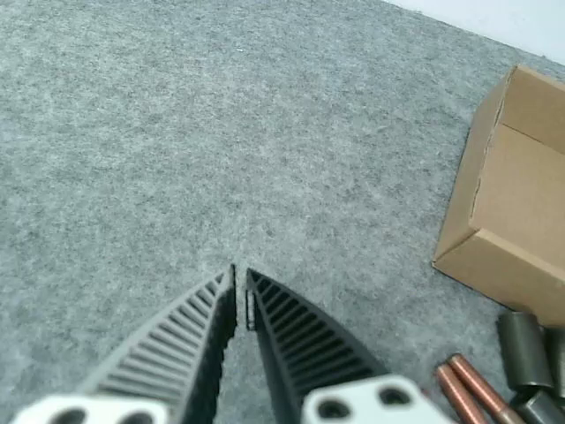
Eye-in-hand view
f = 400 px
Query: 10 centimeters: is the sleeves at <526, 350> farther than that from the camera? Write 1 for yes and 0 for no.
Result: 1
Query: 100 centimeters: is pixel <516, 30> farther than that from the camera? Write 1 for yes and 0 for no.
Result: 0
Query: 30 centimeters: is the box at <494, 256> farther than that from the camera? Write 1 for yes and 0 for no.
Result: 0
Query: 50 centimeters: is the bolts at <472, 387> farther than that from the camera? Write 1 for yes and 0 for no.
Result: 0
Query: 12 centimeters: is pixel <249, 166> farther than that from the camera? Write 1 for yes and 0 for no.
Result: 1
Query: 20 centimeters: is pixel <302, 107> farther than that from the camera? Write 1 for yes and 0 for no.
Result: 1
